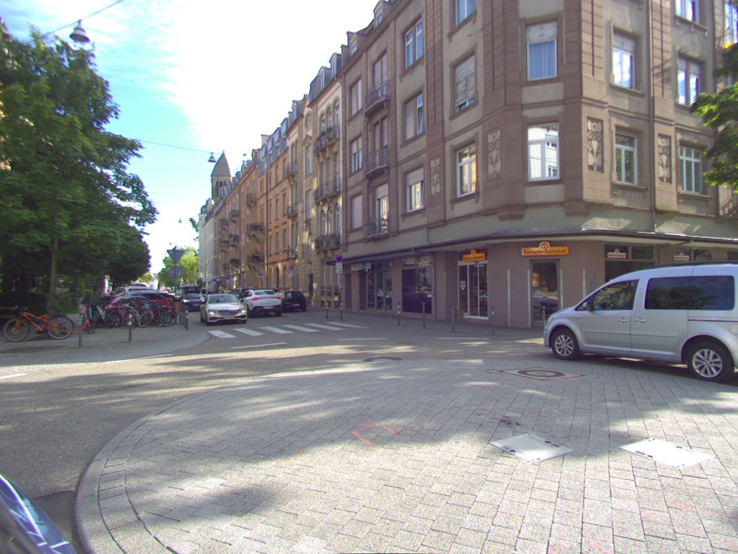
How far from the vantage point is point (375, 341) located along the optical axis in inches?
503

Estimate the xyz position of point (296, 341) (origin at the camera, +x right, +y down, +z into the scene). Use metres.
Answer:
(-2.06, 1.80, 13.22)

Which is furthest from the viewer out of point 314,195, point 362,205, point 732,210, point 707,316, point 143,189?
point 314,195

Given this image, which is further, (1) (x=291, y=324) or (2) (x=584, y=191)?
(1) (x=291, y=324)

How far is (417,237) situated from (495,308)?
6502 millimetres

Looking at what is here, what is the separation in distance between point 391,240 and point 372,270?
2.50 meters

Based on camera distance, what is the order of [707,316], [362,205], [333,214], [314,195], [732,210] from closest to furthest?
[707,316] < [732,210] < [362,205] < [333,214] < [314,195]

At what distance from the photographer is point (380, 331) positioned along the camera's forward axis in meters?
15.8

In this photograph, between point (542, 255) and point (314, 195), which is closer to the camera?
point (542, 255)

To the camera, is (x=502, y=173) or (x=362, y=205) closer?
(x=502, y=173)

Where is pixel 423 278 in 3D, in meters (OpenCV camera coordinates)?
(2.63, 0.06, 22.07)

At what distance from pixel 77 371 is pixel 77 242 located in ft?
33.6

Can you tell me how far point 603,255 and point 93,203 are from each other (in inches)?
706

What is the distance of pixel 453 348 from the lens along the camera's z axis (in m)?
11.0

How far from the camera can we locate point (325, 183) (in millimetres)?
33720

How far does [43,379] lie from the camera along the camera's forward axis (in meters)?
7.98

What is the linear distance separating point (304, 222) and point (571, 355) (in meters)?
31.1

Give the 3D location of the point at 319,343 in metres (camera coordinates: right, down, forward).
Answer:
(-1.34, 1.77, 12.72)

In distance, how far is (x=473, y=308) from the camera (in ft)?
66.4

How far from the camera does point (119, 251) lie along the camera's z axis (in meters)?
18.1

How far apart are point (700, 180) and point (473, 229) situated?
1012 centimetres

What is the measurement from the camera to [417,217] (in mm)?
22055

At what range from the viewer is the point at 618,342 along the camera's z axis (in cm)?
814
